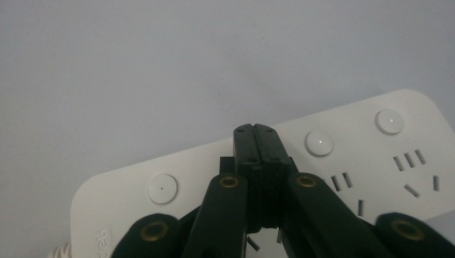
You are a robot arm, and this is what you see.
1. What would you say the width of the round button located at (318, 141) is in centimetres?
1.4
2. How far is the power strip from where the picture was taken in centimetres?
12.4
